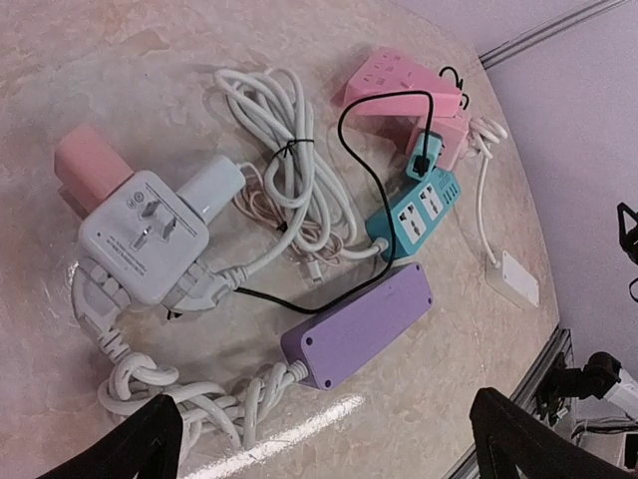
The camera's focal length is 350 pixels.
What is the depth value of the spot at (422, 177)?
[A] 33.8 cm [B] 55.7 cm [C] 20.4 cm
A
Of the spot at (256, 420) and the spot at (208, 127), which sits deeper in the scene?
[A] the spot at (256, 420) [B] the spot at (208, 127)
B
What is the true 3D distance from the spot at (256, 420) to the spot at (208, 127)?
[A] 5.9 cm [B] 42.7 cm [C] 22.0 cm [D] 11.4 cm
C
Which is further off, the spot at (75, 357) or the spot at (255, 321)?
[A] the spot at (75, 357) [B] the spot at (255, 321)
B
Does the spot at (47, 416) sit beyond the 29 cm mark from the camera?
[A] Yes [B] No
B
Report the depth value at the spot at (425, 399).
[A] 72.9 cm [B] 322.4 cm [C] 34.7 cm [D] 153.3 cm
C
